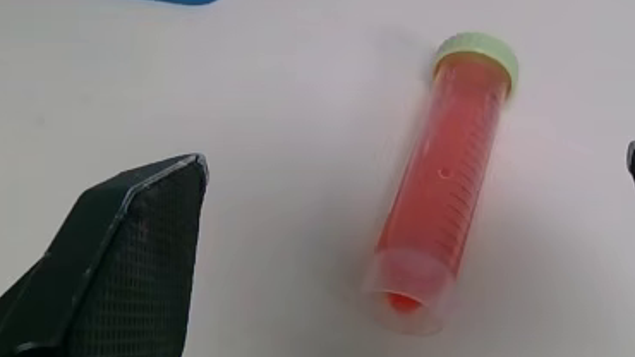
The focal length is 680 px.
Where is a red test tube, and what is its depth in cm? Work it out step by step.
Location: (421, 244)
Edge pixels: (405, 171), (478, 193)
Size in pixels = sqrt((478 - 405)^2 + (193 - 171)^2) = 76 px
Actual size ≈ 2.5 cm
Distance from the camera = focal length * actual size / size in pixels = 680 * 2.5 / 76 = 22.4 cm
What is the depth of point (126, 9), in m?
0.287
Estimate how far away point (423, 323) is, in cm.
21.4
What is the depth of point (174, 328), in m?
0.086
